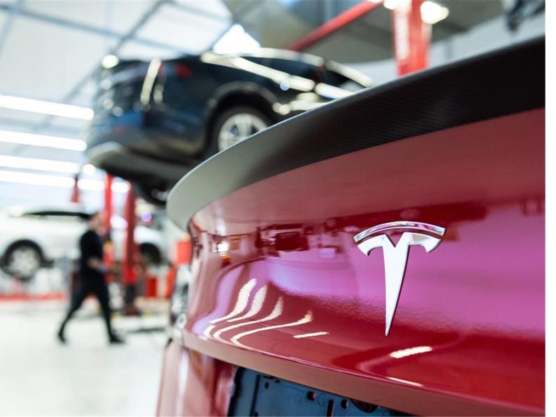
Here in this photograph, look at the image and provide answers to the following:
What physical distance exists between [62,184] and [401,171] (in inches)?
810

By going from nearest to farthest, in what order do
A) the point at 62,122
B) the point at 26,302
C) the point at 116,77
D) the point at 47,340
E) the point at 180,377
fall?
the point at 180,377 → the point at 116,77 → the point at 47,340 → the point at 26,302 → the point at 62,122

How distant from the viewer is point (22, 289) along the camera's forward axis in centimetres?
1077

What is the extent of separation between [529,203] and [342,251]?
0.73 ft

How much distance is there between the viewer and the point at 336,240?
0.60 meters

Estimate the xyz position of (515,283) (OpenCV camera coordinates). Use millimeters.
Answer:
(211, 67, 434)

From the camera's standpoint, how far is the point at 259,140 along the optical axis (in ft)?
2.30

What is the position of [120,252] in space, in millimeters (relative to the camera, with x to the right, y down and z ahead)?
(-3311, 917, 10038)

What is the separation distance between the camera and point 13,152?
1490 cm

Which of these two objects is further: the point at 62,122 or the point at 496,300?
the point at 62,122

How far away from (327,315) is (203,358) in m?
0.37

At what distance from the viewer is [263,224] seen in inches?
28.8

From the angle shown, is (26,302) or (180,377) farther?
(26,302)

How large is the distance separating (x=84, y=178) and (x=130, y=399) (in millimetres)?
15561

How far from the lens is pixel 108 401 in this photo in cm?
264

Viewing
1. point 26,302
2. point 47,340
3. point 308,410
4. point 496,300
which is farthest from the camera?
point 26,302

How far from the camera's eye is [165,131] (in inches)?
138

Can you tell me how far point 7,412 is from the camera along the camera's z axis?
2500 millimetres

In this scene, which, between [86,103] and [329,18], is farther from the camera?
[86,103]

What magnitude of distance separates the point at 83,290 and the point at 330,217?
480cm

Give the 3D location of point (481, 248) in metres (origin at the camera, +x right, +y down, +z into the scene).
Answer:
(0.19, 0.04, 0.46)

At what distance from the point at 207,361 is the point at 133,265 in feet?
21.1

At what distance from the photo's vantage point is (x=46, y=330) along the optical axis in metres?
5.58
